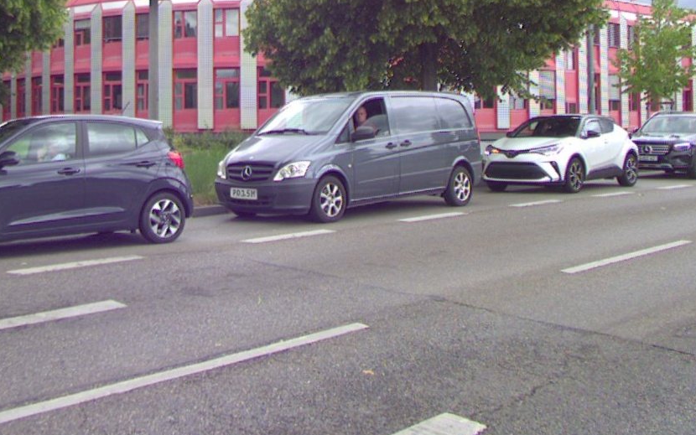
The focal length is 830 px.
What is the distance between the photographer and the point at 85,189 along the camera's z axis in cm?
870

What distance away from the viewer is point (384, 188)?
41.3 feet

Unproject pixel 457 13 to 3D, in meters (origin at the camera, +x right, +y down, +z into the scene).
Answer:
(2.28, -4.12, 17.83)

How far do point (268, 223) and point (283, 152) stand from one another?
3.19 ft

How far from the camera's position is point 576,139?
17.2 m

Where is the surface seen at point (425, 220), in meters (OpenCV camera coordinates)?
(0.99, 0.02, 11.49)

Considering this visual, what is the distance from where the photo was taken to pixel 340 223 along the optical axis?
11.0 m

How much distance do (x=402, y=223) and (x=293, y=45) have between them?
9.24 metres

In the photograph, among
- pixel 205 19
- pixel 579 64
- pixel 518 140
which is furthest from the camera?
pixel 579 64

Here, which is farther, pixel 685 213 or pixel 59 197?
pixel 685 213

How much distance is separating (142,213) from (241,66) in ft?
101

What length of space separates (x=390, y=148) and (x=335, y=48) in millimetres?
6329

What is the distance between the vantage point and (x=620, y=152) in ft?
61.0

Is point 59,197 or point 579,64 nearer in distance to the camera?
point 59,197

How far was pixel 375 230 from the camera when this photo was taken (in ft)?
34.1

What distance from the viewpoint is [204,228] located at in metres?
10.5

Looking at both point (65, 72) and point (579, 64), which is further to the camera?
point (579, 64)

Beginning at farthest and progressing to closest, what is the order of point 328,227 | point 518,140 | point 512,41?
1. point 512,41
2. point 518,140
3. point 328,227

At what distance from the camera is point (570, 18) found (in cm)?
2206

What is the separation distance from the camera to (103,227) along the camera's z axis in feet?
29.2

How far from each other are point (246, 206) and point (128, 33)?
30758 mm

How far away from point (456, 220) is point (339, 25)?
8.68 metres

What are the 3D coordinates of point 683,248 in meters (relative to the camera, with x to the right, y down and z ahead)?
(3.47, 0.26, 9.79)
